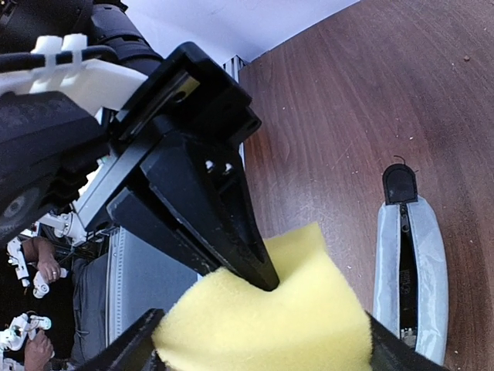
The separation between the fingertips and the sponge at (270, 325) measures 1.8 cm.
